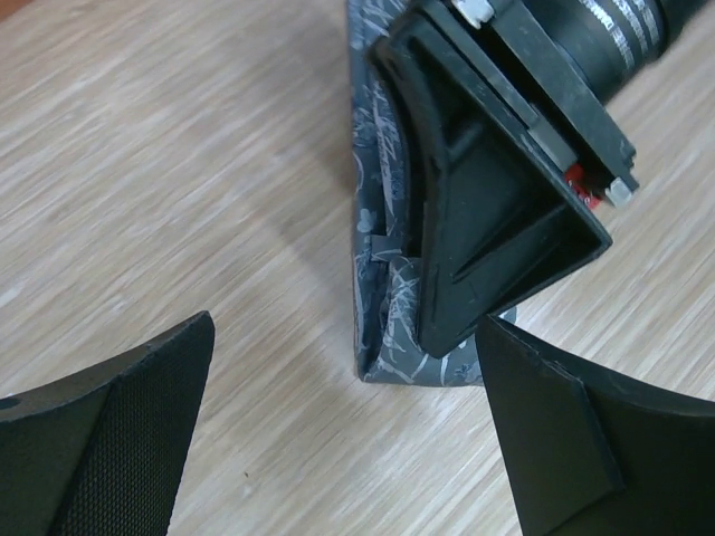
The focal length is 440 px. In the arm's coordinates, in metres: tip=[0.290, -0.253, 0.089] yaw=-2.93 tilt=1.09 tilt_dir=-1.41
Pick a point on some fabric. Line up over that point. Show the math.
Fabric: at (391, 356)
Where the gripper would land: (336, 336)
Gap right in the image ~ 0.021 m
Gap up in the image ~ -0.011 m
Image right, in the arm's axes = (cos(yaw), sin(yaw)) = (cos(-2.93), sin(-2.93)) = (-0.978, -0.210)
Image up, in the arm's axes = (-sin(yaw), cos(yaw)) = (0.210, -0.978)
Move = gap right * image right + gap up * image up = 0.021 * (-0.978, -0.210) + (-0.011) * (0.210, -0.978) = (-0.023, 0.006) m
Target = tip + move = (0.290, -0.253) + (-0.023, 0.006) = (0.267, -0.247) m
Length of the move = sqrt((-0.023)**2 + 0.006**2) = 0.024 m
Lined up before moving (within 0.02 m)? 0.024 >= 0.02, so no
